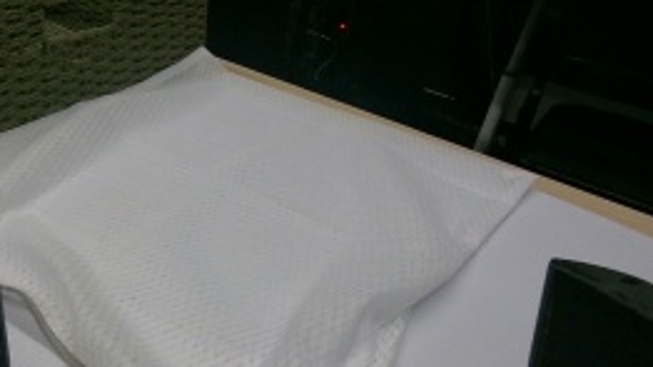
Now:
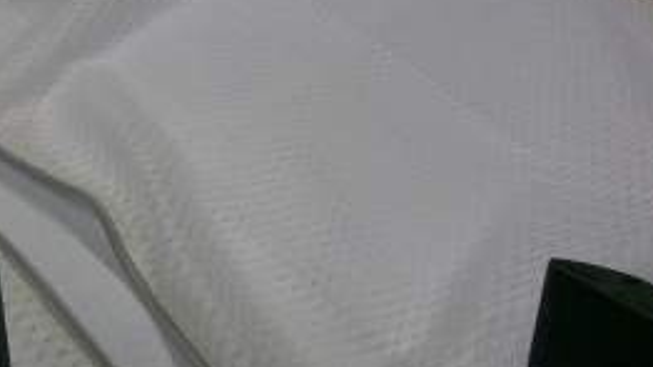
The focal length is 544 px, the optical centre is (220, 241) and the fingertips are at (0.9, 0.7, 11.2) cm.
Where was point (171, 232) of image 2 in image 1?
[81, 311]
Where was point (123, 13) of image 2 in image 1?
[40, 179]
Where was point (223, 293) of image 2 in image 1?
[122, 345]
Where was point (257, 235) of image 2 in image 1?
[146, 307]
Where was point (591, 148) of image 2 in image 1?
[379, 227]
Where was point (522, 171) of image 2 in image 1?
[333, 245]
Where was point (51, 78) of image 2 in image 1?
out of view
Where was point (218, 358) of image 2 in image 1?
out of view
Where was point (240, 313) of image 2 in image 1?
[136, 356]
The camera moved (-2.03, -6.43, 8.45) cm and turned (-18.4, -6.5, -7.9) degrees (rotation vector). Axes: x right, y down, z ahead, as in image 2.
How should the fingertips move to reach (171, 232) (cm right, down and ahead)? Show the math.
In image 1: (81, 311)
Lens distortion: small
Without the rotation = (81, 311) rotated by (18.4, 6.5, 7.9) degrees = (148, 120)
Shift in y = 120 - 232 = -112 px
Pixels from centre = 120 - 241 = -121 px
Depth = (focal length * move down - pixels from centre * move ahead) / shift = (544 * (-6.43) - (-121) * 8.45) / (-112) = (-3497.92 - (-1022.45)) / (-112) = -2475.47 / (-112) = 22.1 cm
Right of the camera = (x - centre x) * depth / focal length = (171 - 220) * 22.1 / 544 = -2.0 cm
Down from the camera = (y - centre y) * depth / focal length = (232 - 241) * 22.1 / 544 = -0.4 cm
From the fingertips = (right, down, depth) - fingertips = (-2.0, -0.4, 22.1) - (0.9, 0.7, 11.2) = (-2.9, -1.1, 10.9) cm
Between the fingers? no
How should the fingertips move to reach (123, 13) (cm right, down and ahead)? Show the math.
In image 1: (40, 179)
Lens distortion: small
Without the rotation = (40, 179) rotated by (18.4, 6.5, 7.9) degrees = (116, -29)
Shift in y = -29 - 13 = -42 px
Pixels from centre = -29 - 241 = -270 px
Depth = (focal length * move down - pixels from centre * move ahead) / shift = (544 * (-6.43) - (-270) * 8.45) / (-42) = (-3497.92 - (-2281.5)) / (-42) = -1216.42 / (-42) = 29.0 cm
Right of the camera = (x - centre x) * depth / focal length = (123 - 220) * 29.0 / 544 = -5.2 cm
Down from the camera = (y - centre y) * depth / focal length = (13 - 241) * 29.0 / 544 = -12.2 cm
From the fingertips = (right, down, depth) - fingertips = (-5.2, -12.2, 29.0) - (0.9, 0.7, 11.2) = (-6.1, -12.9, 17.8) cm
Between the fingers? no
